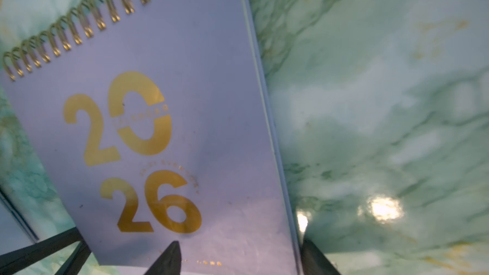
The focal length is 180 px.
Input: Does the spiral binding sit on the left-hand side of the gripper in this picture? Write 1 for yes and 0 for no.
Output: 1
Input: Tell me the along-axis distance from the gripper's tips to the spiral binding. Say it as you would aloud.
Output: Four centimetres.
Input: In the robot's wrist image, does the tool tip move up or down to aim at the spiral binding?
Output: Up.
